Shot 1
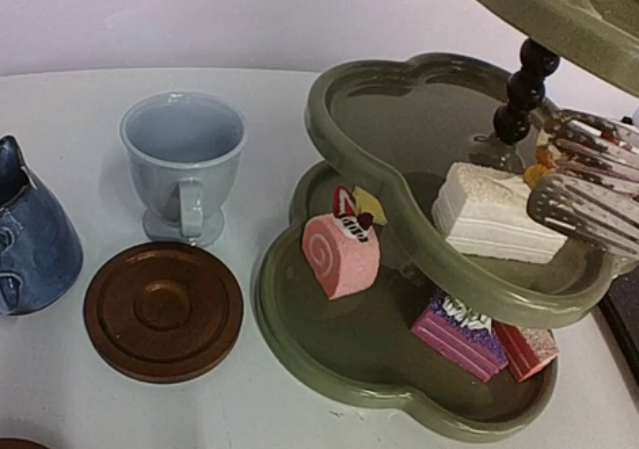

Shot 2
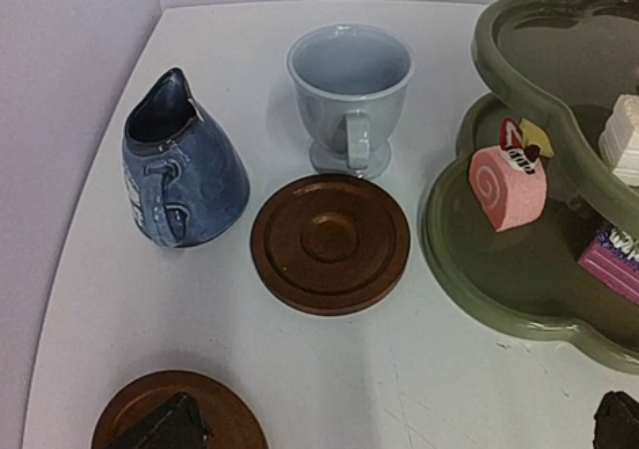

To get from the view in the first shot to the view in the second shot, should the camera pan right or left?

left

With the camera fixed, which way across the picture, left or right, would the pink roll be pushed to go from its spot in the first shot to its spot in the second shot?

right

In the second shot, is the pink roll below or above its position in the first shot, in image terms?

above

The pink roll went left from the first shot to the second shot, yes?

no

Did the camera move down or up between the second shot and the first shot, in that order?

up

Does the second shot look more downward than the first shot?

yes

